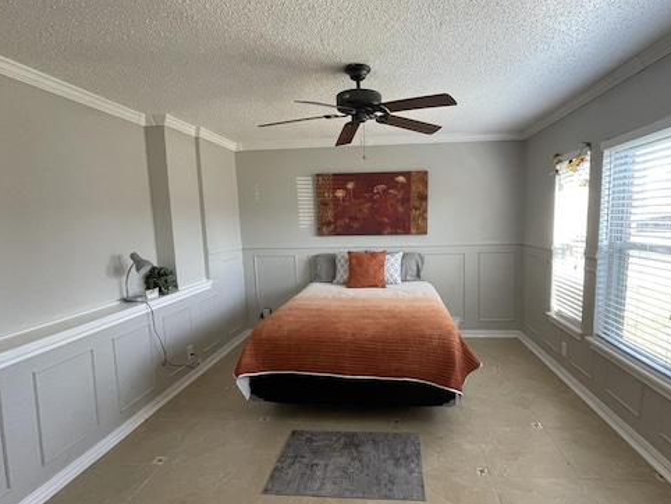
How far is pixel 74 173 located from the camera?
2.58 m

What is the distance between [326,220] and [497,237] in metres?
2.06

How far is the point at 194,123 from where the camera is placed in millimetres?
3600

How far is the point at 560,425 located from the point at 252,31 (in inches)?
121

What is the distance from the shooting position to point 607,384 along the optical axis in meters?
2.37

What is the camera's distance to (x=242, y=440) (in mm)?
2464

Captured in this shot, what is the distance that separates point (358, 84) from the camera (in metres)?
2.32

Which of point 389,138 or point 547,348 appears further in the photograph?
point 389,138

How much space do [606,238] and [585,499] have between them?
1675 mm

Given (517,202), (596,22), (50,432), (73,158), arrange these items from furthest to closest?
(517,202), (73,158), (50,432), (596,22)

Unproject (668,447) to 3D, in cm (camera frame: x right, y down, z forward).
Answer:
(184, 108, 180)

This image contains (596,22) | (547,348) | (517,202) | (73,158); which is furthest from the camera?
(517,202)

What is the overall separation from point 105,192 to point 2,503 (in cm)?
191

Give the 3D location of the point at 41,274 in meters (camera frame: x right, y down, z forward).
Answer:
(-1.74, 0.14, 2.32)

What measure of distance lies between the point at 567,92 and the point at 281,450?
3.31m

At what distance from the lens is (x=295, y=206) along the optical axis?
179 inches

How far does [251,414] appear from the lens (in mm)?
2792

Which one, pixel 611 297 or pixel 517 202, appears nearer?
pixel 611 297

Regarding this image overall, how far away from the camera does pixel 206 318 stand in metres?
3.79

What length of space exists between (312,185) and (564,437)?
3.51m

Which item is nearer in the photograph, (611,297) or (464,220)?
(611,297)

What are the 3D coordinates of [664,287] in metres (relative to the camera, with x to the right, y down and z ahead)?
(1.87, 0.20, 1.90)

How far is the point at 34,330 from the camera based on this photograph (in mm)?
2220
